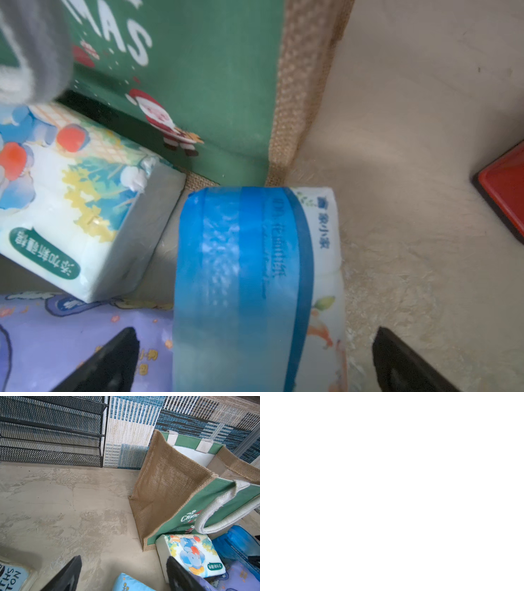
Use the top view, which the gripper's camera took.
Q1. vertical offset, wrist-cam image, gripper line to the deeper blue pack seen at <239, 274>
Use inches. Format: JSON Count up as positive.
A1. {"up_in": 1}

